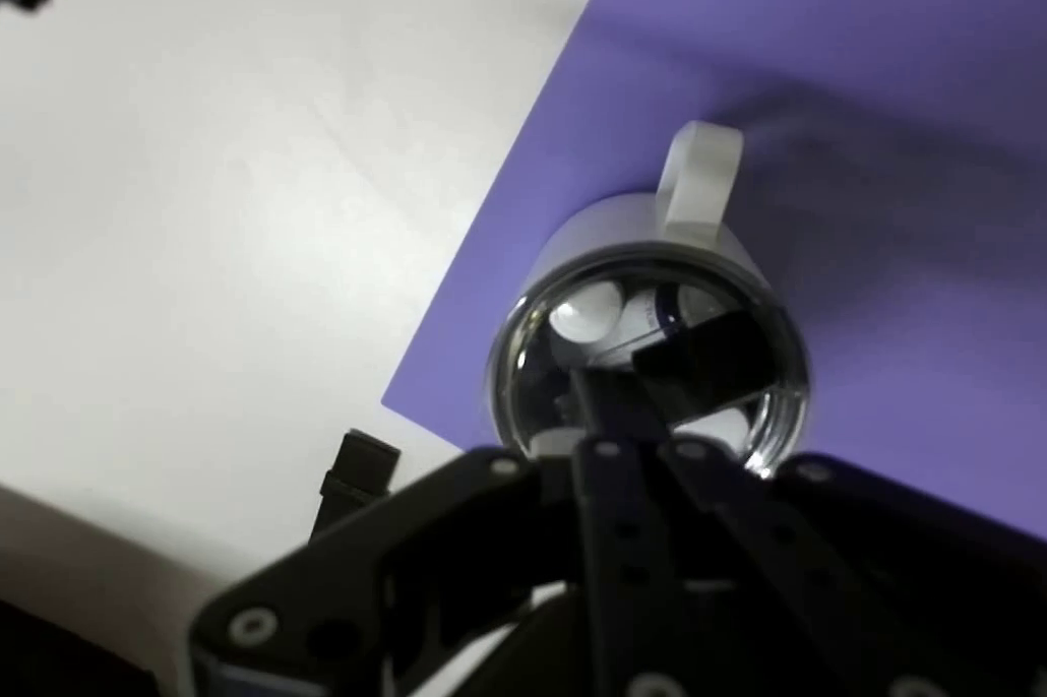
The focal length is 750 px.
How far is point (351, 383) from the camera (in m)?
0.331
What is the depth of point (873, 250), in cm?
27.1
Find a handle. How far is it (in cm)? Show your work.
Pixel: (702, 160)
Edge pixels: (681, 236), (713, 124)
Span in the image = sqrt((713 - 681)**2 + (236 - 124)**2) = 116 px
Real span ~ 3.1 cm
Depth = focal length * real span / span in the image = 750 * 3.1 / 116 = 20.0 cm
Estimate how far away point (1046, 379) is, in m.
0.274
